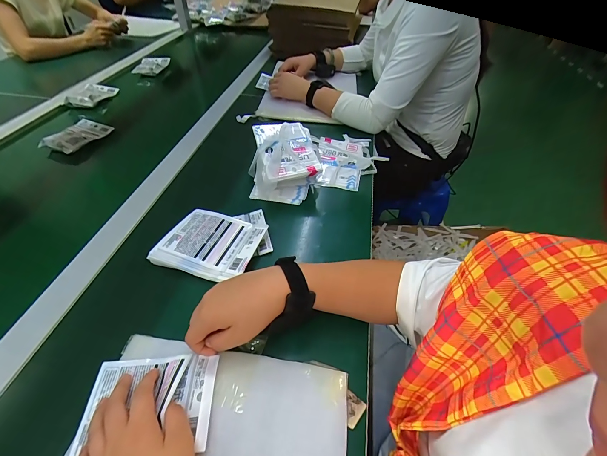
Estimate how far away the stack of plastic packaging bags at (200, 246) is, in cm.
46.8
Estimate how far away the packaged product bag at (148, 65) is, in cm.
101.2
